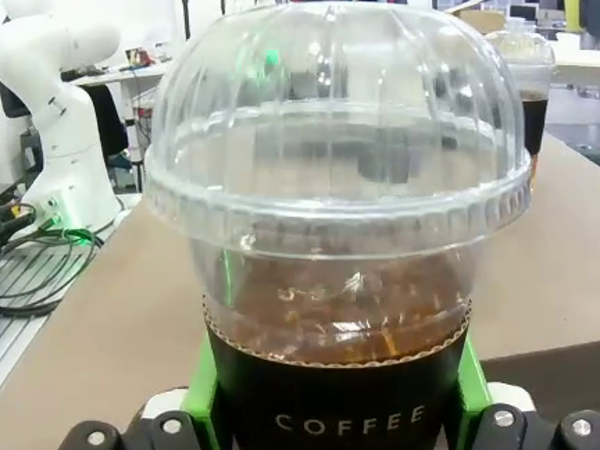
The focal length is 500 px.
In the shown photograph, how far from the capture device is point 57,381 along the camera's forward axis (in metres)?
0.298

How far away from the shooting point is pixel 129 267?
441mm

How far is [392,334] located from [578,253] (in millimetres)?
371

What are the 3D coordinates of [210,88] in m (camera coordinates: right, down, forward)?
(-0.018, -0.027, 0.096)

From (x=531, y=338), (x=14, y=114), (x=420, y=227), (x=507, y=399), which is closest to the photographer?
(x=420, y=227)

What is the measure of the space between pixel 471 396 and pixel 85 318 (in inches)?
13.13

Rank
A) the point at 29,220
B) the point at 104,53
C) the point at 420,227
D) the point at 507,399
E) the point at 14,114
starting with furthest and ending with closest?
the point at 14,114
the point at 104,53
the point at 29,220
the point at 507,399
the point at 420,227

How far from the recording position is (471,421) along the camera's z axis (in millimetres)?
106

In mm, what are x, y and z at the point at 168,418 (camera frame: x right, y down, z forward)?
(-30, 43, 106)

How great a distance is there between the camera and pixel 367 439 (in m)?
0.106

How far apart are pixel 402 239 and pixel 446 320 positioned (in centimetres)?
2.6

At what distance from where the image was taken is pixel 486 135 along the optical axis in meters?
0.091

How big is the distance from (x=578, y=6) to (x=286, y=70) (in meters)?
6.457

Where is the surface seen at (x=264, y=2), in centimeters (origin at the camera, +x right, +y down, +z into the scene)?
(-19.6, -112.6, 238.3)

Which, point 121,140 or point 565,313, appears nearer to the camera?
point 565,313

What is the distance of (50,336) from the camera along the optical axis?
1.135ft

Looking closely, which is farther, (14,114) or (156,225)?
(14,114)

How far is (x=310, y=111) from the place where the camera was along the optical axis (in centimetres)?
8.9

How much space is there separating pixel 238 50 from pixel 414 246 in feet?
0.167

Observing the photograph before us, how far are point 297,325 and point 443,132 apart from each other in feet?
0.151

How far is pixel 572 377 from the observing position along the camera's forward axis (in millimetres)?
240

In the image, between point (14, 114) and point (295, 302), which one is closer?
point (295, 302)

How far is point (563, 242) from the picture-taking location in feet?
1.360
